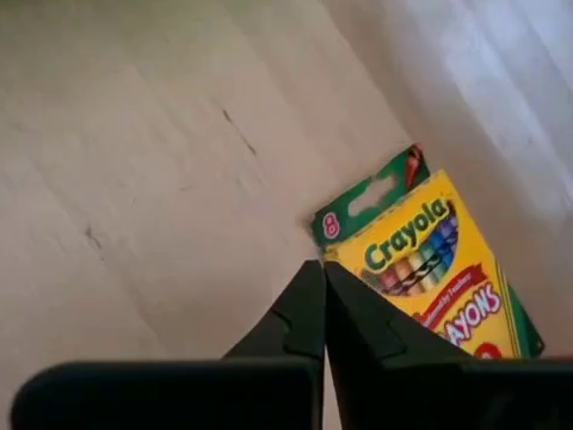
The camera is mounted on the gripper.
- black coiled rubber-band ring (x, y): not visible
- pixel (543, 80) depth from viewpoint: 23.8 cm
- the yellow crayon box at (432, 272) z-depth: 16.2 cm
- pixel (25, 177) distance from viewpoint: 12.1 cm
